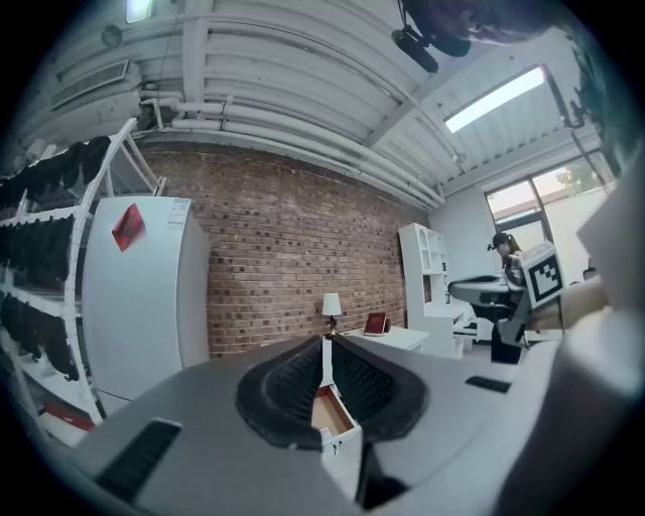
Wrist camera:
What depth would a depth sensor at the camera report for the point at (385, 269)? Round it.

1.8 m or so.

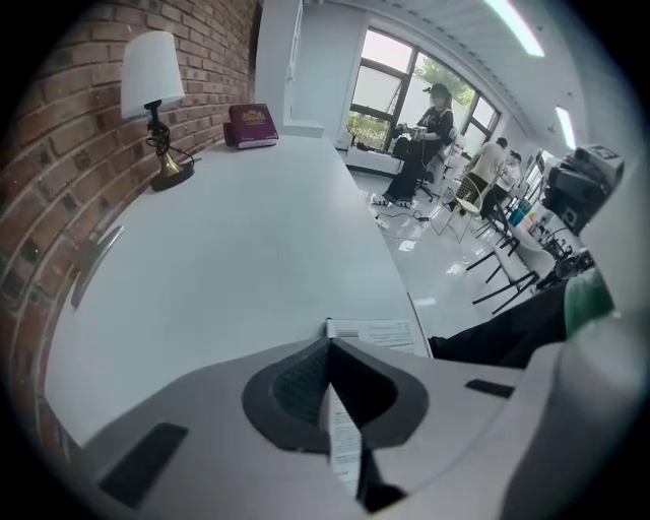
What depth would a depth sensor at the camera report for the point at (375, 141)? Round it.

2.4 m or so.

